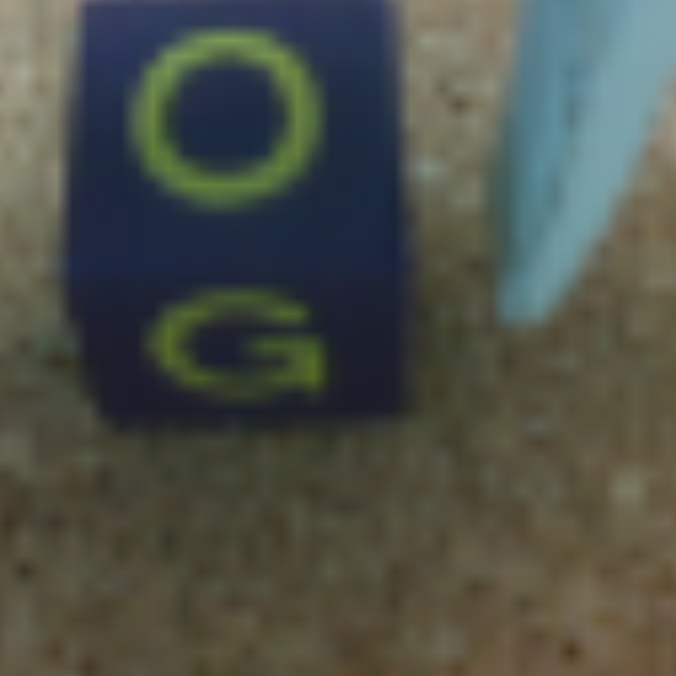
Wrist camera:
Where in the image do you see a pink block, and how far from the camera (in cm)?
No pink block in view, so I can't say.
